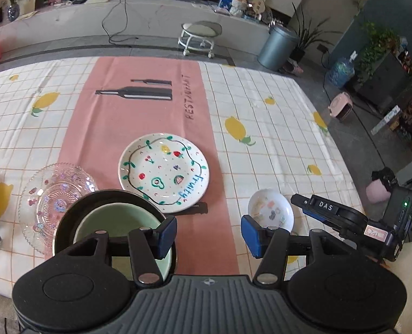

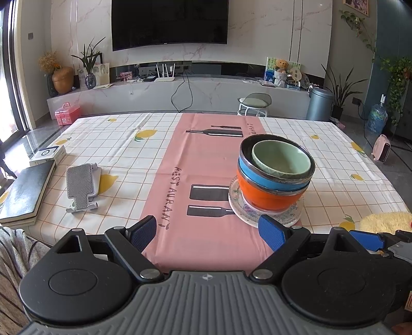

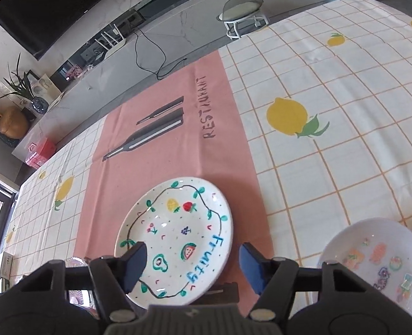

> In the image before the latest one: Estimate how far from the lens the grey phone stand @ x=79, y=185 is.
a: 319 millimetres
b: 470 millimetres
a
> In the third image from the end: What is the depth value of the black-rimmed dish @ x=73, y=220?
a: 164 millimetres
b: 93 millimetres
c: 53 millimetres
a
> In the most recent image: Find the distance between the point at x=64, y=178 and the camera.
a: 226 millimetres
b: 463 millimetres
b
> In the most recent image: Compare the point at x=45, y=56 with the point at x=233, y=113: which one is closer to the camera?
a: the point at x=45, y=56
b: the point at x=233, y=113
b
